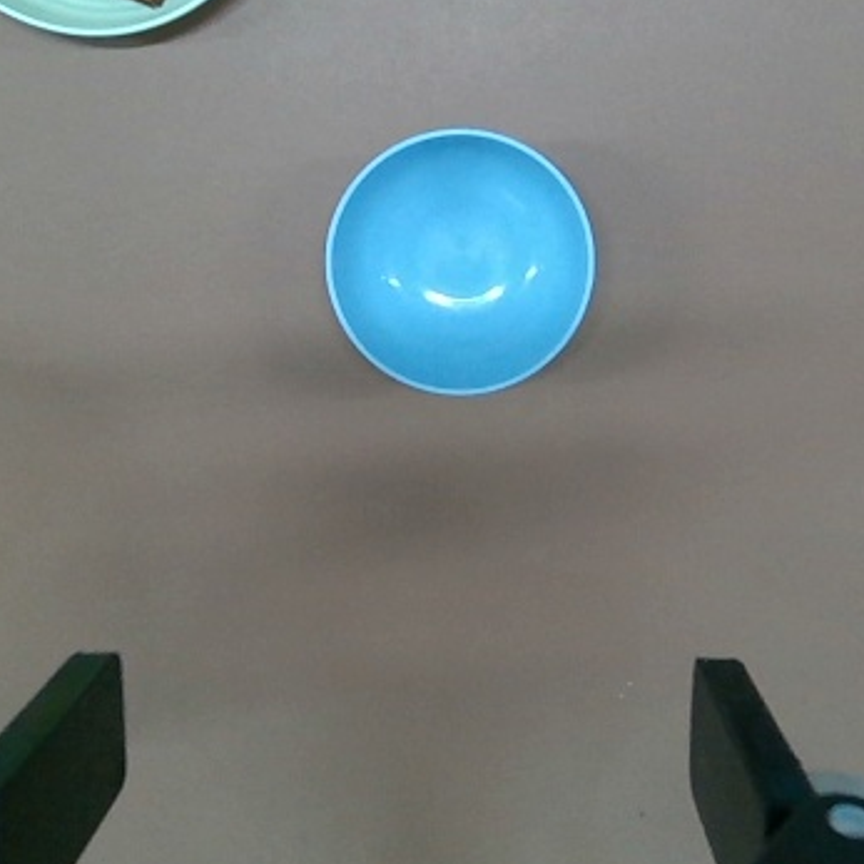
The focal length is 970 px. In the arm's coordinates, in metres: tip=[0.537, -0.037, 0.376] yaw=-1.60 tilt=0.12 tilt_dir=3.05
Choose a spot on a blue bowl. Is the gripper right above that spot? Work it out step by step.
Blue bowl: at (461, 260)
Where the gripper would land: (459, 286)
Gap right in the image ≈ 0.003 m
Gap up in the image ≈ 0.014 m
Image right, in the arm's axes = (cos(yaw), sin(yaw)) = (cos(-1.60), sin(-1.60)) = (-0.029, -1.000)
Image up, in the arm's axes = (-sin(yaw), cos(yaw)) = (1.000, -0.029)
Move = gap right × image right + gap up × image up = 0.003 × (-0.029, -1.000) + 0.014 × (1.000, -0.029) = (0.014, -0.003) m
Goal = tip + move = (0.537, -0.037) + (0.014, -0.003) = (0.551, -0.040) m
Distance to move = √(0.014² + (-0.003)²) = 0.014 m
Lined up (within 0.02 m)? 0.014 < 0.02, so yes
